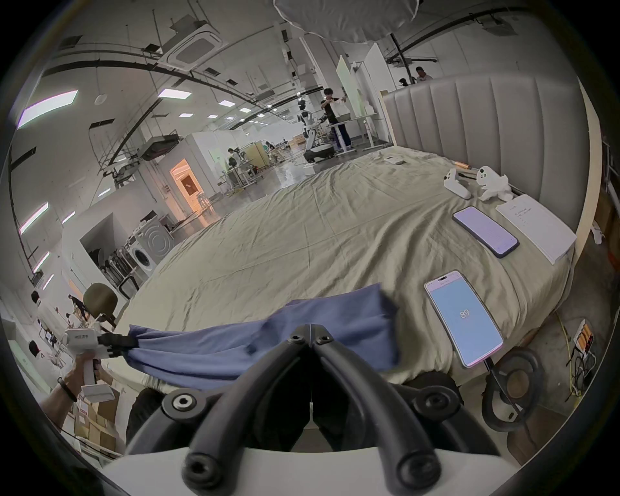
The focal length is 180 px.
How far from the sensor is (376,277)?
12.56 inches

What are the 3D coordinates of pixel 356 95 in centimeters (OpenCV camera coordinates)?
(97.4, -317.4, 286.7)

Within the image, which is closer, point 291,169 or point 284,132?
point 291,169

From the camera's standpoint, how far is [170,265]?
0.93 meters

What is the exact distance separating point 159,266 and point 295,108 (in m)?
7.62

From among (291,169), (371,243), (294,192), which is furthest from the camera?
(291,169)

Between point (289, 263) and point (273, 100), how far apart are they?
8.21 m

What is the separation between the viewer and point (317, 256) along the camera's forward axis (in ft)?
1.44

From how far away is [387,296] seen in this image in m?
0.28

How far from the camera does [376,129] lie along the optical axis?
345.9cm

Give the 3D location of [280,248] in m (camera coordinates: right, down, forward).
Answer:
(-0.088, 0.001, 0.536)

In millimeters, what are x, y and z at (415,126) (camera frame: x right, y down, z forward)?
(526, -605, 682)

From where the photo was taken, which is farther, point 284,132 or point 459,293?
point 284,132

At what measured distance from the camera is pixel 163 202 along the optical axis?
5773 mm

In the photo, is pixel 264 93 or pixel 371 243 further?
pixel 264 93

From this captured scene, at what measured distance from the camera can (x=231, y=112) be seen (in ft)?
18.84

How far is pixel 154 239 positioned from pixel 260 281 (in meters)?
2.88

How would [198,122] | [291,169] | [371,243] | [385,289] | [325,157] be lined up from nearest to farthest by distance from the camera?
[385,289] < [371,243] < [325,157] < [291,169] < [198,122]

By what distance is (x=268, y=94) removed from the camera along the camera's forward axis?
561.0 cm

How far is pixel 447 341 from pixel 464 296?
3.05 inches

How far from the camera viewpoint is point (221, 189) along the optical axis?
6365mm

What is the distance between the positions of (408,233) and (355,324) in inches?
9.79

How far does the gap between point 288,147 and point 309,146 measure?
3.21 meters
